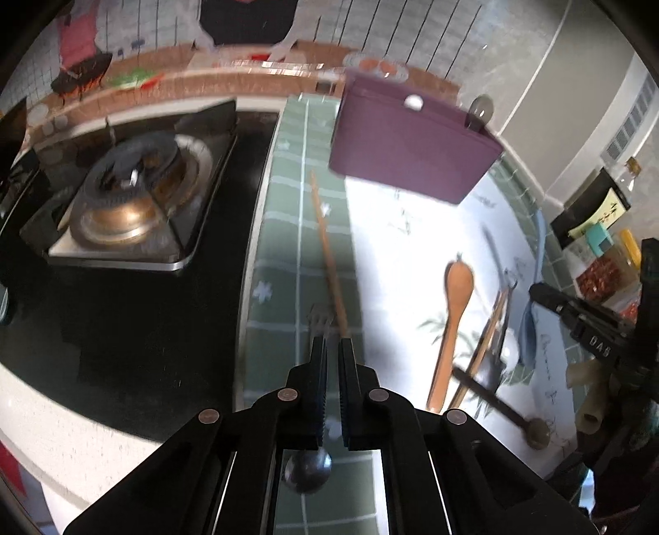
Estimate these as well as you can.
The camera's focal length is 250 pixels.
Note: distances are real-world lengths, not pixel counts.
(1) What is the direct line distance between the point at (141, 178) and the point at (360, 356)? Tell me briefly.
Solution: Around 247 millimetres.
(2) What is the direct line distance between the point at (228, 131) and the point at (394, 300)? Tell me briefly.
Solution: Around 271 millimetres.
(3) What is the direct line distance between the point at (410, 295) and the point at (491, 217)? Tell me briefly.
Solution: Around 222 millimetres.
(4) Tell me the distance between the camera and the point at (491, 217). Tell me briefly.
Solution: 311 millimetres from the camera.
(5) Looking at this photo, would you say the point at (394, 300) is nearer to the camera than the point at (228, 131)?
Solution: Yes
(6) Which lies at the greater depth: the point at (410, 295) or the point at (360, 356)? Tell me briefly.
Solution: the point at (410, 295)
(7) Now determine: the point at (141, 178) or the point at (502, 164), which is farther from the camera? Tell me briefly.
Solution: The point at (502, 164), I'd say.
